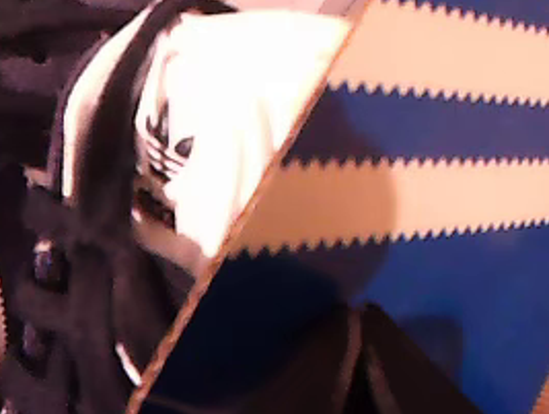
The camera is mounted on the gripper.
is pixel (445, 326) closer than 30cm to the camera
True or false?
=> true
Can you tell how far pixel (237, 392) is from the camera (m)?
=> Around 0.123m.
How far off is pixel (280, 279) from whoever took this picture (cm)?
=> 12.1cm.
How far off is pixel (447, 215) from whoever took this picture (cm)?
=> About 14.6cm.
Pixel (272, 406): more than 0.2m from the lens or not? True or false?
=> false
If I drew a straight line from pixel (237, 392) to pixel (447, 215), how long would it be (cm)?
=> It comes to 4.5cm.
